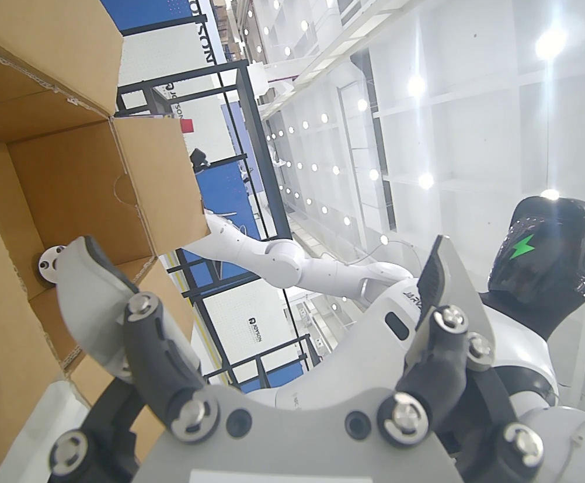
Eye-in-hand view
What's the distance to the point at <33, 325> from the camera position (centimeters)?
16.4 cm.
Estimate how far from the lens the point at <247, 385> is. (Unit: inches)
148.6 in.
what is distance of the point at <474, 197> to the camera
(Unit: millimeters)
3559 mm.
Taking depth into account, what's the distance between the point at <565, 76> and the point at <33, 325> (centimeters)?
365.7 cm.
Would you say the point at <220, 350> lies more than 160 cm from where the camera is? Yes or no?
Yes.
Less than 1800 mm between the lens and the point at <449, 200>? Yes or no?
No.
